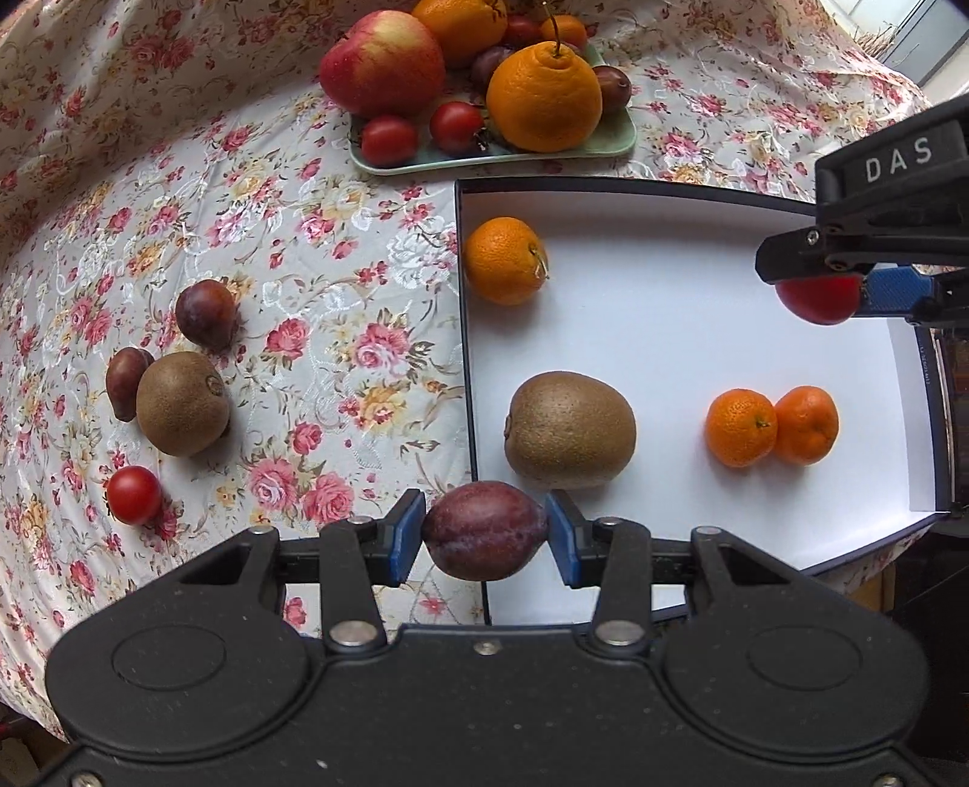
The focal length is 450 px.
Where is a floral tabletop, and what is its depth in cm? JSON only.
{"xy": [340, 255], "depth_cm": 23.6}
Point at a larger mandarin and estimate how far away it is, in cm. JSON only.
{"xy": [506, 261], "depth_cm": 19.7}
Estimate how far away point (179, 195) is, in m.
0.243
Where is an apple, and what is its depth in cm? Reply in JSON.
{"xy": [382, 64], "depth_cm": 19.5}
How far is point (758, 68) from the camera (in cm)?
27.8
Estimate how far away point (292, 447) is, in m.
0.216
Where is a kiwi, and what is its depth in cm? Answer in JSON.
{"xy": [570, 430], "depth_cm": 17.8}
